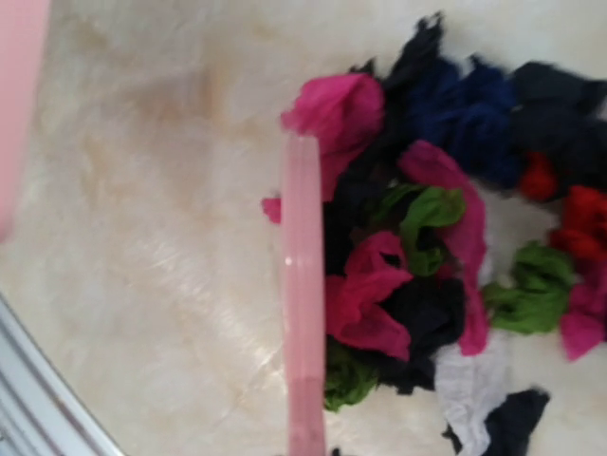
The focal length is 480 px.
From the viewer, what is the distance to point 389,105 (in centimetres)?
22.1

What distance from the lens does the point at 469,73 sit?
0.215 m

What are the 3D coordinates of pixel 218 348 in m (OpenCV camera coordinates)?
(-0.045, 0.067, 0.264)

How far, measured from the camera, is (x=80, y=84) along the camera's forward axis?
30.4 centimetres

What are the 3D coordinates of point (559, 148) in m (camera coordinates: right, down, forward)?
(0.115, -0.035, 0.196)

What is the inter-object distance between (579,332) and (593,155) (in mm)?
81

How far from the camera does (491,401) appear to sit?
21.9cm

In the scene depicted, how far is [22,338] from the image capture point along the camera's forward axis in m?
0.307

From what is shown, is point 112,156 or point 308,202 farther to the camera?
point 112,156

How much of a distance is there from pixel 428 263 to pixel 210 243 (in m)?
0.125

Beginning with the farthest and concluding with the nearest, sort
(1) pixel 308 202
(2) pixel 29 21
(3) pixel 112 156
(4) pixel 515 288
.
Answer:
1. (3) pixel 112 156
2. (4) pixel 515 288
3. (2) pixel 29 21
4. (1) pixel 308 202

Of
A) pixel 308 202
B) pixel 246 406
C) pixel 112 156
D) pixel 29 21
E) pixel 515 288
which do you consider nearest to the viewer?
pixel 308 202

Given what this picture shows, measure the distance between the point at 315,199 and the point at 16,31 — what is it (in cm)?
11.9

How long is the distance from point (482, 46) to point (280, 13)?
114 mm

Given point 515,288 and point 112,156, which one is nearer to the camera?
point 515,288

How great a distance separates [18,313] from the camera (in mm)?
310

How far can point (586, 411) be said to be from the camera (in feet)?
0.681

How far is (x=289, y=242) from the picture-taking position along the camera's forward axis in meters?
0.110

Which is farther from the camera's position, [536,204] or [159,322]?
[159,322]

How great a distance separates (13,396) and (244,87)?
0.881 ft

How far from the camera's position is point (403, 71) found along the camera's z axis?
0.715 ft

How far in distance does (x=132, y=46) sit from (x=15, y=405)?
263 mm

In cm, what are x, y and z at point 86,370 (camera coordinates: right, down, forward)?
(-13.7, 9.2, 29.0)
